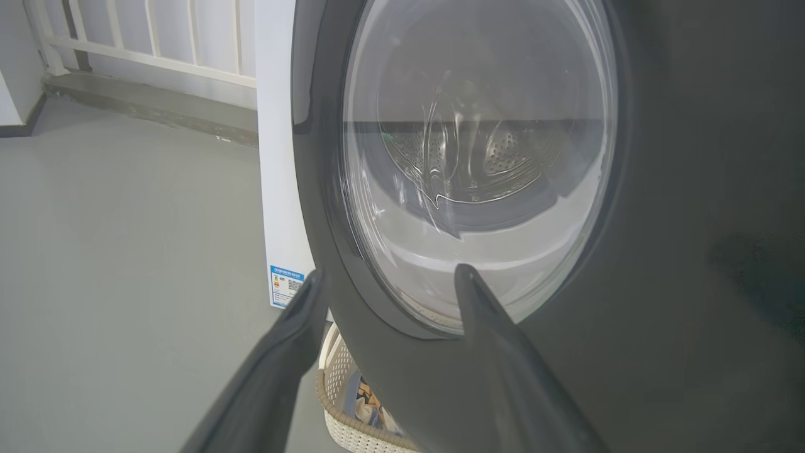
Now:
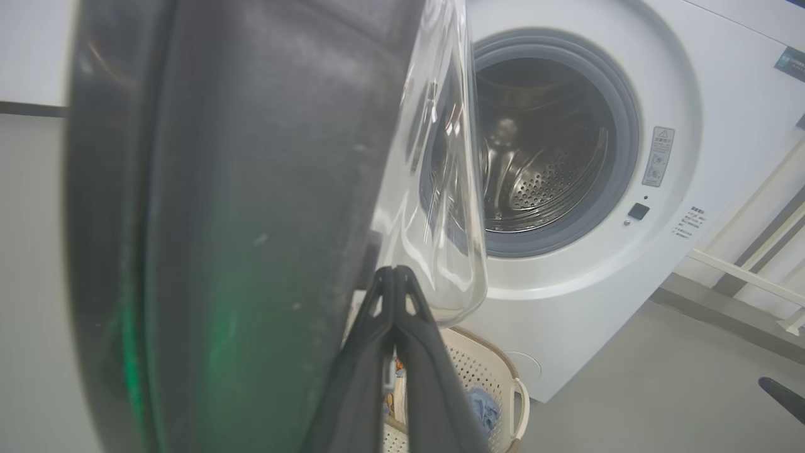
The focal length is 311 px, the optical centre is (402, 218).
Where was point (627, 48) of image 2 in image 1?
out of view
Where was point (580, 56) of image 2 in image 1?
out of view
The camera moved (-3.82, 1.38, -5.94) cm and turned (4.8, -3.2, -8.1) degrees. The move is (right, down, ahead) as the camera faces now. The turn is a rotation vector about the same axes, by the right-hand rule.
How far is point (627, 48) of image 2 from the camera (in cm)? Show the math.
Same point in image 1: out of view, so can't triangulate
Depth: about 36.7 cm
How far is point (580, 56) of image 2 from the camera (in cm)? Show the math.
Same point in image 1: out of view, so can't triangulate
Depth: about 38.7 cm
